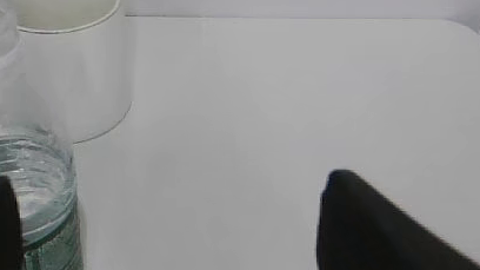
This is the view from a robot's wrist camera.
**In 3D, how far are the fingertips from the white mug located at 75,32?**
22.4 cm

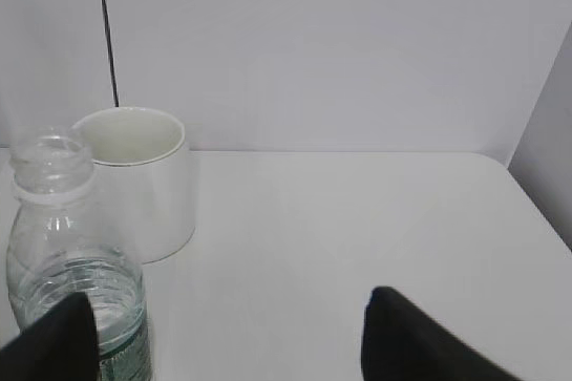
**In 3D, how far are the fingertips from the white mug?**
22.5 cm

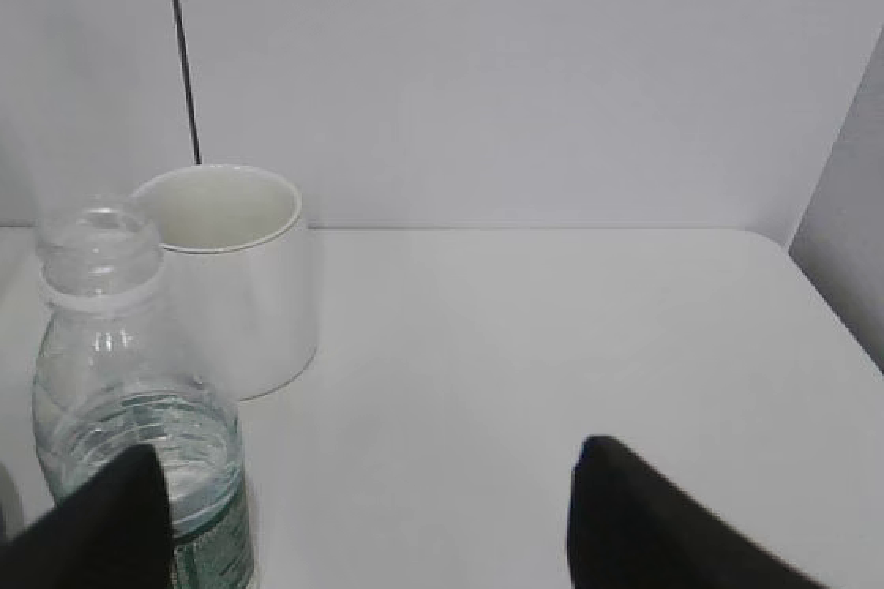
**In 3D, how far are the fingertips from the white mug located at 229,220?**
30.1 cm

